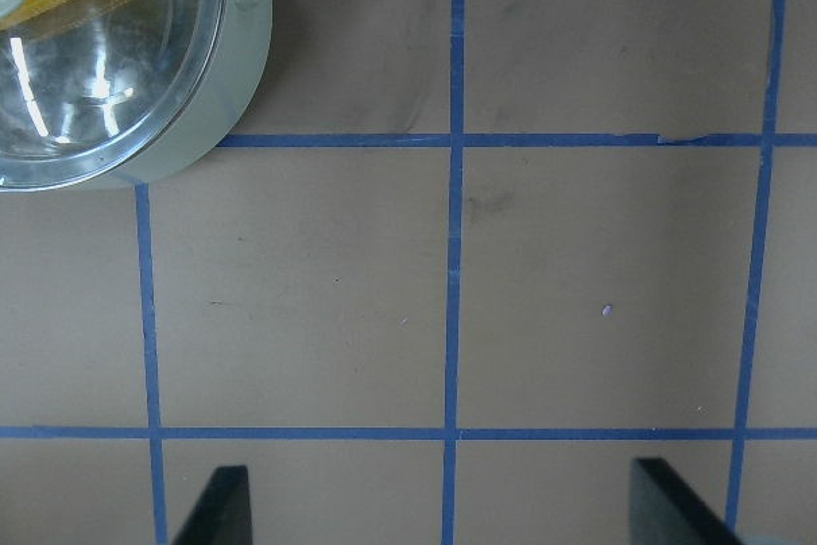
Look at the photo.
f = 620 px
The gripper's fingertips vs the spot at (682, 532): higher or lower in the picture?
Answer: Higher.
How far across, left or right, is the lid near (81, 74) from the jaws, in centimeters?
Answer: Left: 22.2 cm.
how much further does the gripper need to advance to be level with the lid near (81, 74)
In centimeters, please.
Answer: 27.9 cm.
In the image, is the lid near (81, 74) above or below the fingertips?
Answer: Above.
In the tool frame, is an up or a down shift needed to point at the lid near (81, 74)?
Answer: Up.
